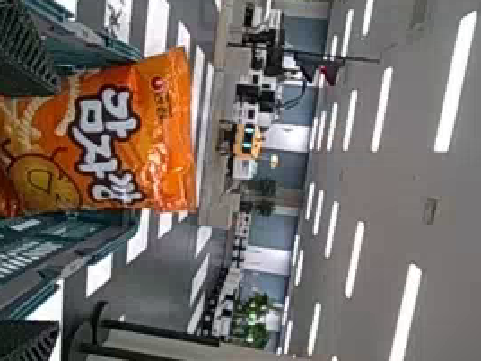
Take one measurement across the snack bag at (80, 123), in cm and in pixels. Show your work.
Actual size ≈ 13.1 cm
Opposite edges: (77, 76), (87, 207)
Size in the image = √((87 - 77)² + (207 - 76)²) = 131 px
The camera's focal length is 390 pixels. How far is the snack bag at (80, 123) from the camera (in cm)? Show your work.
Depth = focal length × actual size / size in the image = 390 × 13.1 / 131 = 39.0 cm
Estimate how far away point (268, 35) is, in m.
7.945
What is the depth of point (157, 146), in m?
0.388
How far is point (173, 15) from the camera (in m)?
3.564
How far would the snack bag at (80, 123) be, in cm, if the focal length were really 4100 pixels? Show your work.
Depth = focal length × actual size / size in the image = 4100 × 13.1 / 131 = 410.0 cm
